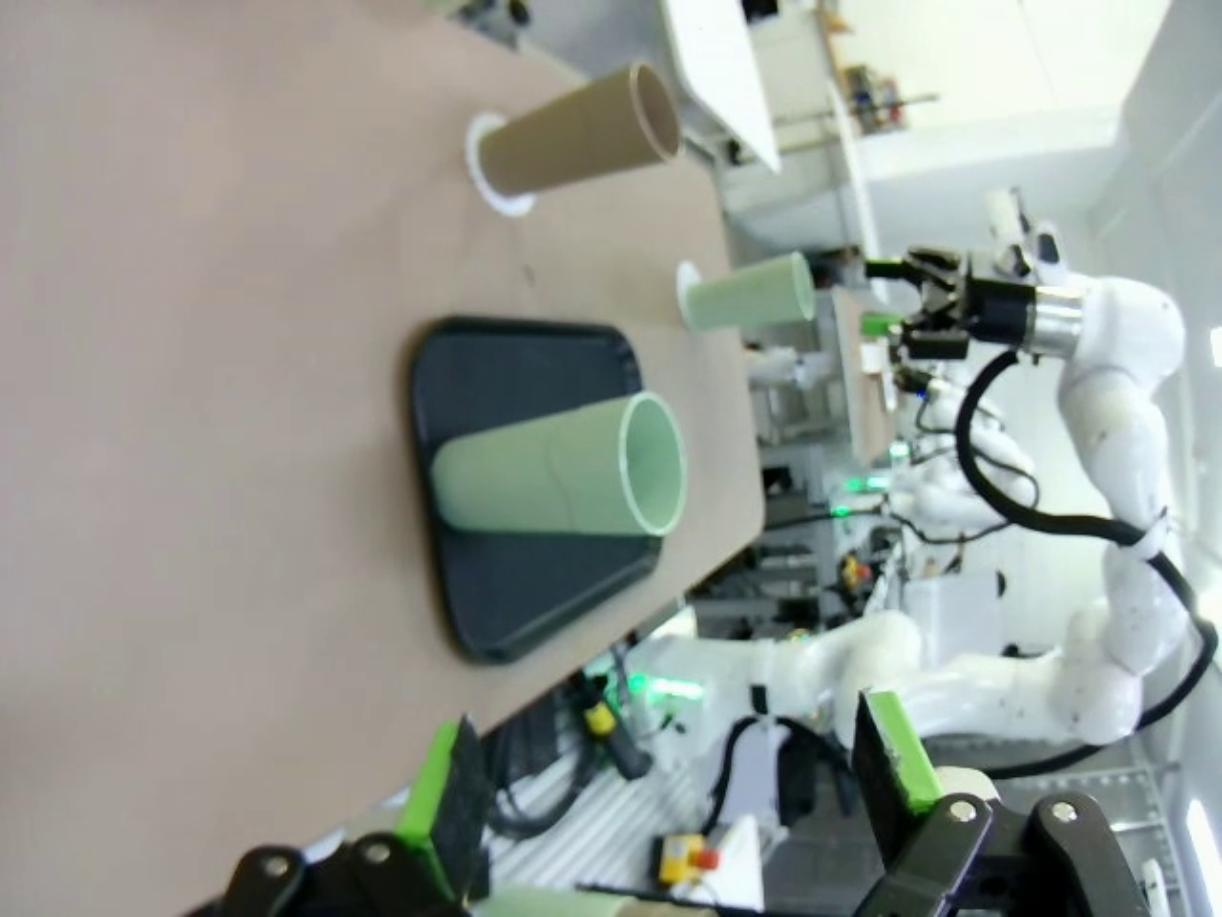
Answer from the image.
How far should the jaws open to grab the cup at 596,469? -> 7.3 cm
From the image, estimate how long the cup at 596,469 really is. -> 17.2 cm
